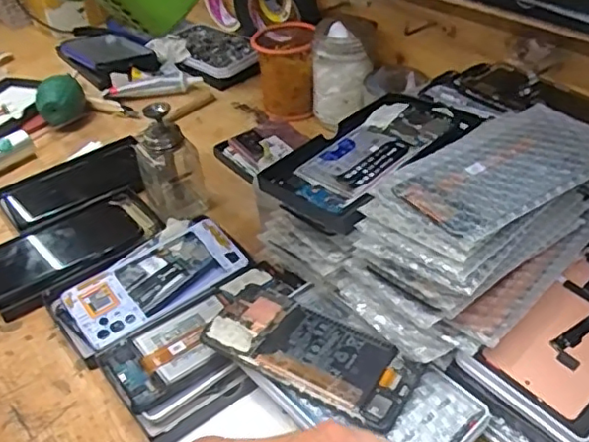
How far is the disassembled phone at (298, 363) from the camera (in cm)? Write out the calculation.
Edge pixels: (225, 306), (406, 403)
True size across the line of sight: about 15.4 cm
Apparent size = sqrt((406 - 225)^2 + (403 - 306)^2) = 205 px
Focal length: about 600 px
Depth = focal length * true size / apparent size = 600 * 15.4 / 205 = 45.1 cm
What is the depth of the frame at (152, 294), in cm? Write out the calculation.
Edge pixels: (73, 329), (228, 235)
True size across the line of sight: about 16.6 cm
Apparent size = sqrt((228 - 73)^2 + (329 - 235)^2) = 181 px
Depth = focal length * true size / apparent size = 600 * 16.6 / 181 = 55.0 cm
